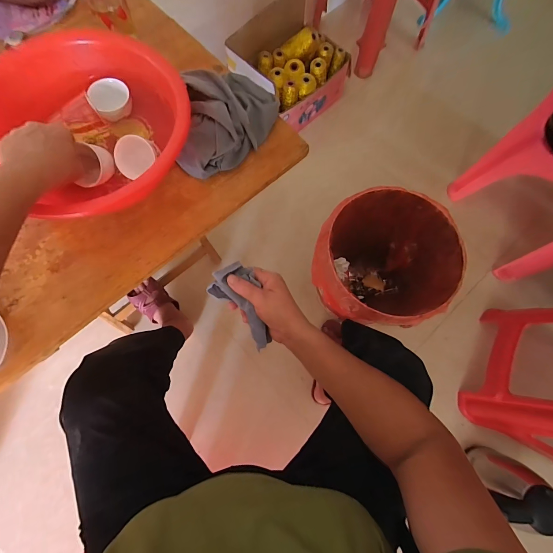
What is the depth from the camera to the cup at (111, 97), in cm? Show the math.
Edge pixels: (86, 99), (131, 99)
Real size parallel to the image plane ≈ 6.3 cm
Size in the image = 131 - 86 = 45 px
Focal length ≈ 300 px
Depth = focal length * real size / size in the image = 300 * 6.3 / 45 = 42.0 cm
